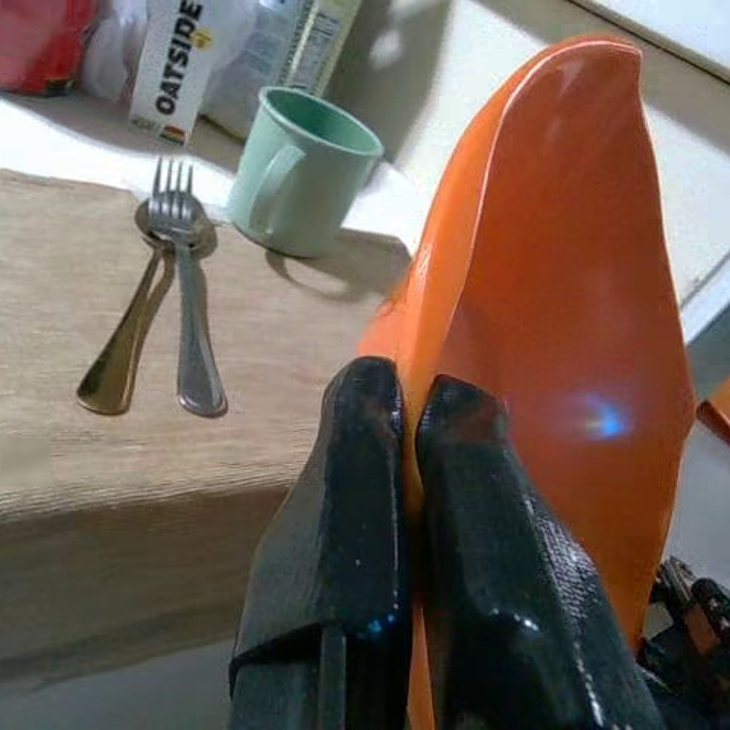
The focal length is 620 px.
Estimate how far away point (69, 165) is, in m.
0.38
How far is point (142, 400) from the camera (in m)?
0.26
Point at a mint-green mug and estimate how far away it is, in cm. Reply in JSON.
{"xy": [298, 189], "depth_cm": 37.1}
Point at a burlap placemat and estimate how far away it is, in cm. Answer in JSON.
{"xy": [55, 382], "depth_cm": 24.3}
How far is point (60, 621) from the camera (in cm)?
26.6
